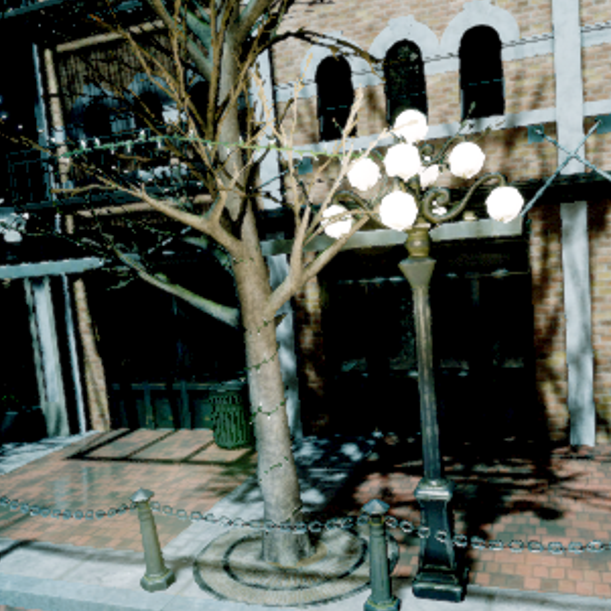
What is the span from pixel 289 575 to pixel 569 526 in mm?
2686

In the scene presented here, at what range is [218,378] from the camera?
10458mm

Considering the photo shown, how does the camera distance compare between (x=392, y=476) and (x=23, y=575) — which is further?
(x=392, y=476)

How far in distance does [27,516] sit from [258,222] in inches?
196

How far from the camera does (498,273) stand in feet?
28.6

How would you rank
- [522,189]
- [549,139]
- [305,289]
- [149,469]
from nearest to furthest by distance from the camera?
1. [549,139]
2. [522,189]
3. [149,469]
4. [305,289]

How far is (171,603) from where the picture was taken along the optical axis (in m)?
5.20

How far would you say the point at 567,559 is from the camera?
5.44m

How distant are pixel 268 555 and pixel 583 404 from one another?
4.70m

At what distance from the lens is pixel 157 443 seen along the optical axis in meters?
10.1

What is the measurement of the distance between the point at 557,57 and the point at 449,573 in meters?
6.19

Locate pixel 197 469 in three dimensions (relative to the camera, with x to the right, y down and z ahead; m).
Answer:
(-1.45, 2.23, 8.65)

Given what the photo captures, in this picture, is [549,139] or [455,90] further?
[455,90]

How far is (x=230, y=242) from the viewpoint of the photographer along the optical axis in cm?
538

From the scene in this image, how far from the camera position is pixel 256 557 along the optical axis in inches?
232

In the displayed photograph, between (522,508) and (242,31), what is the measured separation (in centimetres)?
522

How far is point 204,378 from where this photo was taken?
34.6 ft

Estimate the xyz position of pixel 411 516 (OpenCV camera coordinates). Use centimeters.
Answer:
(108, 217, 657)

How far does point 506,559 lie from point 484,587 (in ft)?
1.84

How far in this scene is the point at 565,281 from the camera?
26.8 feet

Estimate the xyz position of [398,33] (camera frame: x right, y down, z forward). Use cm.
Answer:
(123, -357, 870)

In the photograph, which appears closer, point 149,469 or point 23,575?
point 23,575

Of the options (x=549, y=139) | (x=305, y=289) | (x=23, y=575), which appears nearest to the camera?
(x=23, y=575)
